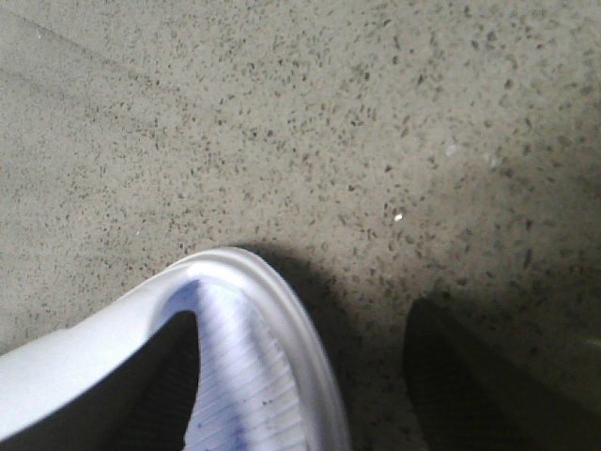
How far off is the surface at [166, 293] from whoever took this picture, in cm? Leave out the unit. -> 15.0
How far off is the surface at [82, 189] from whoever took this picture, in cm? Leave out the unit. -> 25.9
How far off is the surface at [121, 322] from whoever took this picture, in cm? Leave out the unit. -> 14.8
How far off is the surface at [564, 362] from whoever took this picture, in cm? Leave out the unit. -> 10.6
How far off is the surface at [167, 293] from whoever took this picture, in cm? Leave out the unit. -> 15.0
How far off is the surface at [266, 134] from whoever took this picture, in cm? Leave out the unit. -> 17.8
